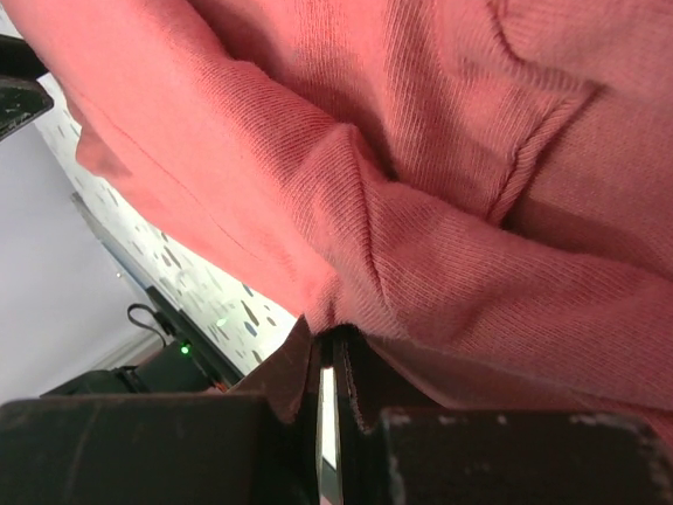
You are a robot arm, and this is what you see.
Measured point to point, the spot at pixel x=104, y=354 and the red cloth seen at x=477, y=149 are 32.6 in apart.
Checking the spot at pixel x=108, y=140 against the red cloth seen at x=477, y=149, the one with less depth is the red cloth seen at x=477, y=149.
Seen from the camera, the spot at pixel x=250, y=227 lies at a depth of 5.8 in.
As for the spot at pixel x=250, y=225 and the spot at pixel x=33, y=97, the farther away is the spot at pixel x=33, y=97.
